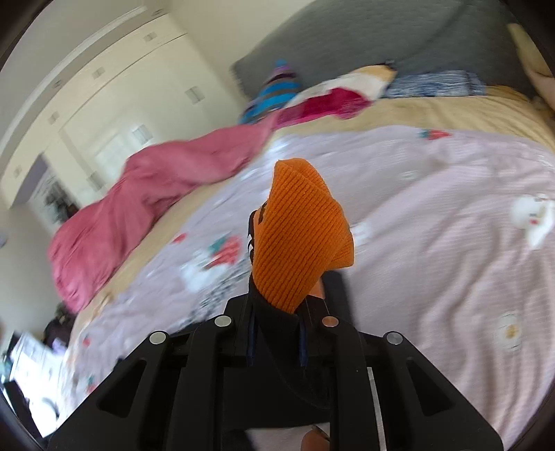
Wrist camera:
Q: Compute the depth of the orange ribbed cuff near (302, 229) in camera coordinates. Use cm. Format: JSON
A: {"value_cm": 8.4}
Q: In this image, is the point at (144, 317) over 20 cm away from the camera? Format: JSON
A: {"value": true}
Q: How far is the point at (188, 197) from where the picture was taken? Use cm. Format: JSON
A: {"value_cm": 99.1}
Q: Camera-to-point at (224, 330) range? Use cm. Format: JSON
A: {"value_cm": 7.1}
